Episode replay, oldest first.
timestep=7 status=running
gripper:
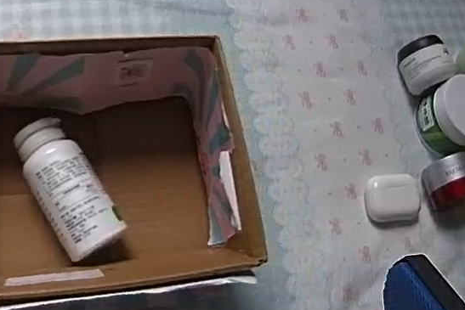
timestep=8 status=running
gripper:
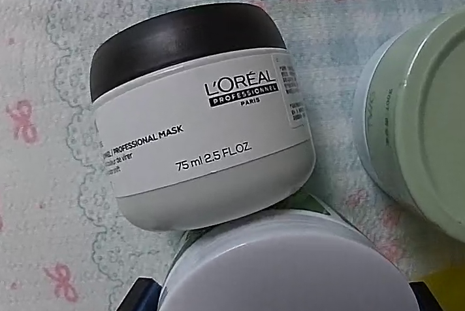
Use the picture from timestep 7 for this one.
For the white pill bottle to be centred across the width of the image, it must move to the right.
